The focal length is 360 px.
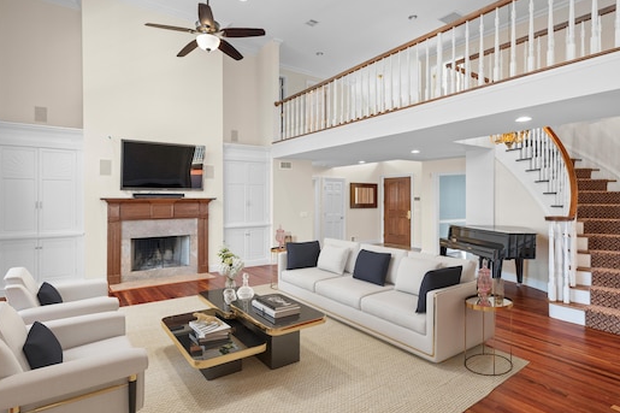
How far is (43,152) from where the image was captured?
17.7ft

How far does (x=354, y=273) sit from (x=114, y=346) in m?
2.81

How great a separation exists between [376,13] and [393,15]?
1.06 feet

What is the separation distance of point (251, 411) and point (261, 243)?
17.9 feet

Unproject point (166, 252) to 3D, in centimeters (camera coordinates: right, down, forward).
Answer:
(-277, 87, 674)

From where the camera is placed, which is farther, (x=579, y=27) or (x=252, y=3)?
(x=252, y=3)

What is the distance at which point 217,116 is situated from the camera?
6965mm

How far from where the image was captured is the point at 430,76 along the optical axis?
4.88m

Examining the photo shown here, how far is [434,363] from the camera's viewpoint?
3223 mm

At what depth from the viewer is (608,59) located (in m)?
3.12

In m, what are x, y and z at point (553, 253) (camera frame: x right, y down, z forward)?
(3.03, 0.58, 4.64)

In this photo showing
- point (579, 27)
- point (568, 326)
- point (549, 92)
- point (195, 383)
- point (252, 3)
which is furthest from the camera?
point (252, 3)

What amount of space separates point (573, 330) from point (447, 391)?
2258 mm

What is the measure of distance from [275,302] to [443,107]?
303 centimetres

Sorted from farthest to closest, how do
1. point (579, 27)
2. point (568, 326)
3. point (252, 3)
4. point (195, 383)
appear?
point (252, 3), point (579, 27), point (568, 326), point (195, 383)

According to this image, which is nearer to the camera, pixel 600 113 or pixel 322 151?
pixel 600 113

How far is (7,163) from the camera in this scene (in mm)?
5132

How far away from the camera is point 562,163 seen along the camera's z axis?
5.28 meters

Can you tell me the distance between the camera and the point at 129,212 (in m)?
5.98

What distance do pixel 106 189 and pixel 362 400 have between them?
5237 mm

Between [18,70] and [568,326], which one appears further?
[18,70]

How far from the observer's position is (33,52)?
5.62m

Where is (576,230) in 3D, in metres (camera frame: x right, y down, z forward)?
(3.33, 0.30, 4.67)
